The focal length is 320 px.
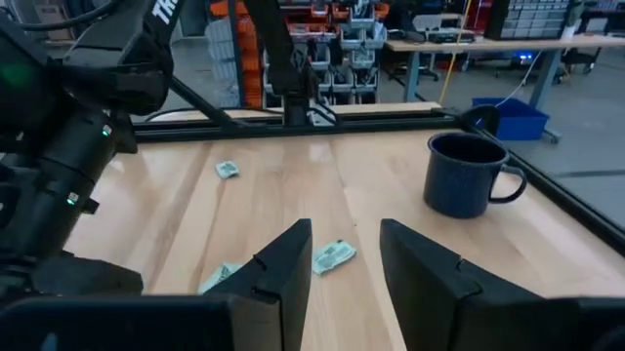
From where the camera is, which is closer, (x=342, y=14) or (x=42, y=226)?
(x=42, y=226)

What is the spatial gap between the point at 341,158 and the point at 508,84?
151.39 inches

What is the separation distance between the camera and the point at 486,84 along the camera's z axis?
355.7cm

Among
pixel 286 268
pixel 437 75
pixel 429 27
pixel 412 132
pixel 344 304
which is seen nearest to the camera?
pixel 286 268

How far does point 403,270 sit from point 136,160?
62.1 centimetres

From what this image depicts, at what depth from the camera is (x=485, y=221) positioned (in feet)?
1.395

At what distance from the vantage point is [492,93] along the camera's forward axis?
10.807ft

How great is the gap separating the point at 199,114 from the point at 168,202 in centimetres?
35.3

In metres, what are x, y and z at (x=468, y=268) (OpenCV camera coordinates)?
(0.034, 0.020, 0.069)

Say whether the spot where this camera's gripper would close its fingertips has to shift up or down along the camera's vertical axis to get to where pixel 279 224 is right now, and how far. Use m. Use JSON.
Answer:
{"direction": "down", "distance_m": 0.045}

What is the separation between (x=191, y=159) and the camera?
589 mm

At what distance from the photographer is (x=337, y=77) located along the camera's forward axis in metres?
2.325

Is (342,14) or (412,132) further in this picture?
(342,14)

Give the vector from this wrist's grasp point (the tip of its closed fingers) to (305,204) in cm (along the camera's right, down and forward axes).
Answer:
(-2.5, 2.1, 35.4)

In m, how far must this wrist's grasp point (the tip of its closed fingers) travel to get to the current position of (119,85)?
0.219

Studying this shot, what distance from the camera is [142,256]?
0.374 metres

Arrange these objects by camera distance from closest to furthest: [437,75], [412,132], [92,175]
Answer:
[92,175]
[412,132]
[437,75]

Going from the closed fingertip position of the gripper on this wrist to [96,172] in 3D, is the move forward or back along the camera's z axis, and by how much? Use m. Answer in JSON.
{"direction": "forward", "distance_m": 0.126}

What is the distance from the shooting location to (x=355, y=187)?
19.62 inches

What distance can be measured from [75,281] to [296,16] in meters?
2.311

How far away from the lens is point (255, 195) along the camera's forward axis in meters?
0.482

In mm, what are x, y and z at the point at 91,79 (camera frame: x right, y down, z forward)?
(-160, -70, 223)

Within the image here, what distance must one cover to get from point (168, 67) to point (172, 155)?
0.353m

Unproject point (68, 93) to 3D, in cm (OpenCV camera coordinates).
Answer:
(-17.7, -6.1, 22.4)

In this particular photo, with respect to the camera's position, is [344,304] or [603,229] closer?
[344,304]

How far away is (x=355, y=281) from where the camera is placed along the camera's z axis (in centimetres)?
34.0

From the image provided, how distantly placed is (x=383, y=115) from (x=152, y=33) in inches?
21.08
